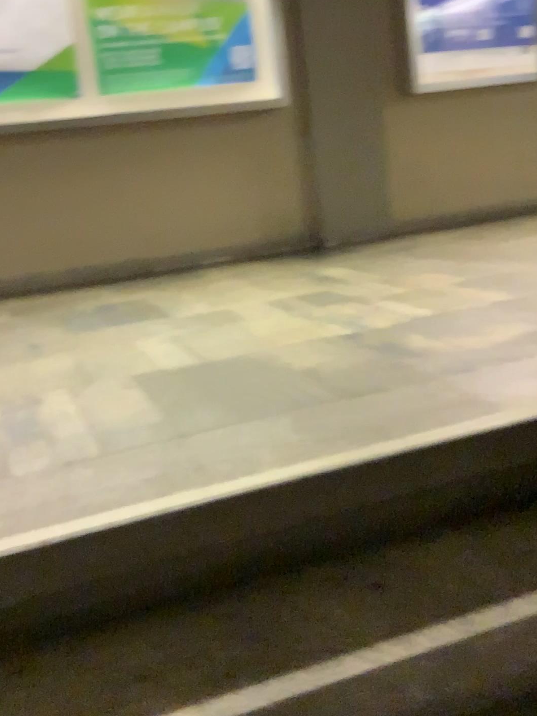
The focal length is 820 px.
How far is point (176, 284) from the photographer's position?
144 inches

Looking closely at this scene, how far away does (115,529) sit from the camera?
1.20 meters

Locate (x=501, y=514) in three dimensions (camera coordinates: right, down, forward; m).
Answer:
(0.41, 0.27, 1.43)

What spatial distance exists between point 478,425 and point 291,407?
408 millimetres

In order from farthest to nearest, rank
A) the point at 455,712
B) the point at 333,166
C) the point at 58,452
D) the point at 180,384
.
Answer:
the point at 333,166 > the point at 180,384 > the point at 58,452 > the point at 455,712

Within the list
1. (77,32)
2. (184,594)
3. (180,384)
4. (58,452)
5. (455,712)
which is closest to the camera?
(455,712)

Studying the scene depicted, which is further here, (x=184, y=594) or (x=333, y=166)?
(x=333, y=166)

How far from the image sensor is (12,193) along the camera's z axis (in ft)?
13.2

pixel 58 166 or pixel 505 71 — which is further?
pixel 505 71

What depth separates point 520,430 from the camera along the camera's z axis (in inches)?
54.8

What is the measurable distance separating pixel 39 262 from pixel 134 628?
3.18 m

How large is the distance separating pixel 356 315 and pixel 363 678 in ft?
5.07

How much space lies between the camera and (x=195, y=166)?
14.1 ft

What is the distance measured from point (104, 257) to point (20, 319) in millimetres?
1080

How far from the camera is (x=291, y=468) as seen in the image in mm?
1310

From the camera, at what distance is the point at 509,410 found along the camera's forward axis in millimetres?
1443

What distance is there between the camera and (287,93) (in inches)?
170

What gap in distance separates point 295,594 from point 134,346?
1.31 metres

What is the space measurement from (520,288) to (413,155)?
2.23m

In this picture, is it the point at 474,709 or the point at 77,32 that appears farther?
the point at 77,32

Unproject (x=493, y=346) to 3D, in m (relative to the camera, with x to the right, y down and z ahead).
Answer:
(0.53, -0.03, 1.92)

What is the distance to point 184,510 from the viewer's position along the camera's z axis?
3.99ft

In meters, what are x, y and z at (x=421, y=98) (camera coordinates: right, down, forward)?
(0.84, -1.44, 4.53)
